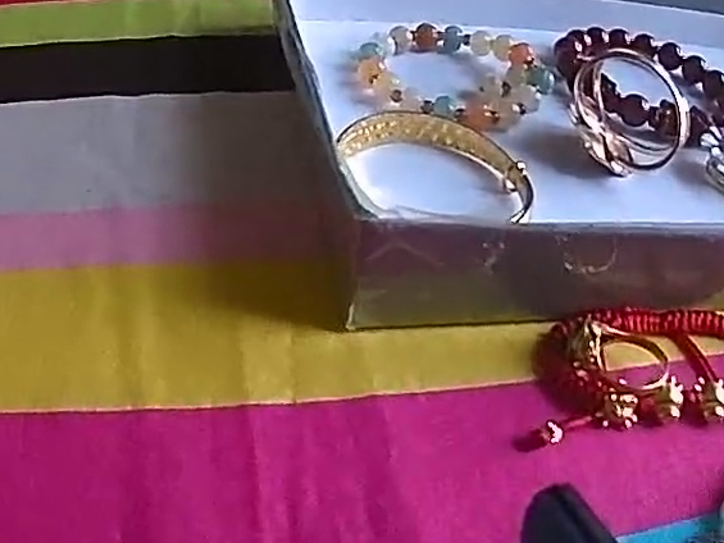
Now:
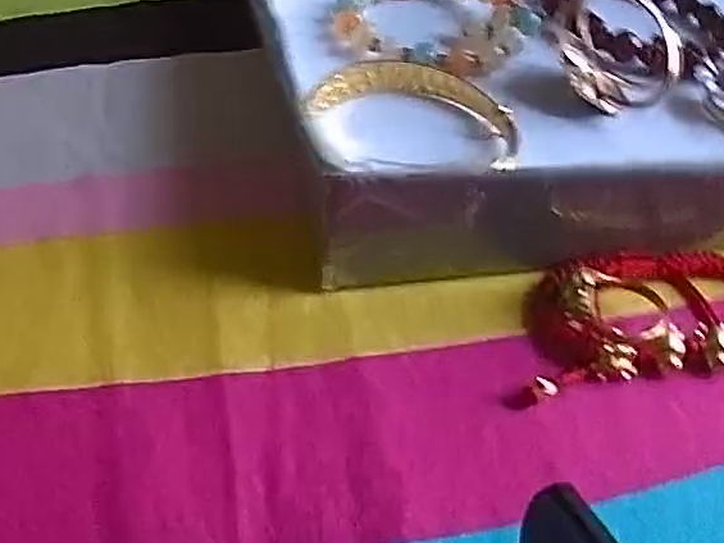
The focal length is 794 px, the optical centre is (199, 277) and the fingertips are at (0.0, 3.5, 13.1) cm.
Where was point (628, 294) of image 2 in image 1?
[633, 348]
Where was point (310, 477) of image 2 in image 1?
[330, 506]
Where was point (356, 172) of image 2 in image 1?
[386, 218]
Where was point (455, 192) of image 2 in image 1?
[475, 243]
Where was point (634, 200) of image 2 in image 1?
[641, 258]
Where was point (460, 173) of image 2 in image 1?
[480, 224]
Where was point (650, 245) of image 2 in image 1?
[654, 302]
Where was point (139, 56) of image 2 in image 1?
[165, 91]
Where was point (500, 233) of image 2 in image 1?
[515, 284]
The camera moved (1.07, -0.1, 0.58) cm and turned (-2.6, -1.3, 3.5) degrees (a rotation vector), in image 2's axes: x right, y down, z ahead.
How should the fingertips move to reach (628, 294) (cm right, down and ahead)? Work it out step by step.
Match in image 1: (633, 348)
Lens distortion: too large to triangulate
Depth ≈ 16.9 cm
Right of the camera ≈ 10.2 cm
Down from the camera ≈ 0.4 cm
From the fingertips = (right, down, depth) - fingertips = (10.2, 0.4, 16.9) - (0.0, 3.5, 13.1) = (10.2, -3.1, 3.8) cm
Between the fingers? no
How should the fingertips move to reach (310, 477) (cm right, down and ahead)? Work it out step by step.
Match in image 1: (330, 506)
Lens distortion: too large to triangulate
Depth ≈ 14.5 cm
Right of the camera ≈ 2.1 cm
Down from the camera ≈ 3.8 cm
From the fingertips = (right, down, depth) - fingertips = (2.1, 3.8, 14.5) - (0.0, 3.5, 13.1) = (2.1, 0.3, 1.4) cm
Between the fingers? maybe
